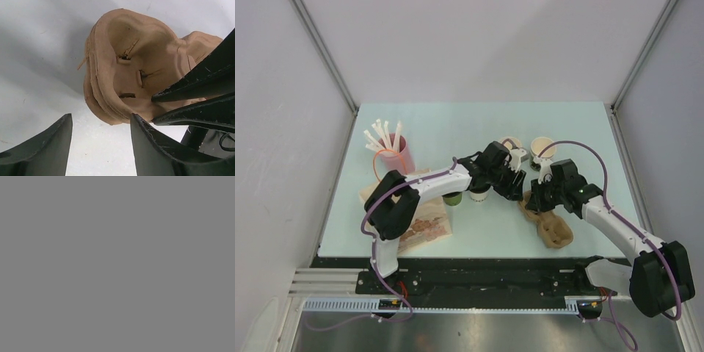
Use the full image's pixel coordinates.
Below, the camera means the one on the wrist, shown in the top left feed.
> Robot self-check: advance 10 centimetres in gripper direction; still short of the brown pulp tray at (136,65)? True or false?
false
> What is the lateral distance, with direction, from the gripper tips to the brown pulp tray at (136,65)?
right 3.9 centimetres
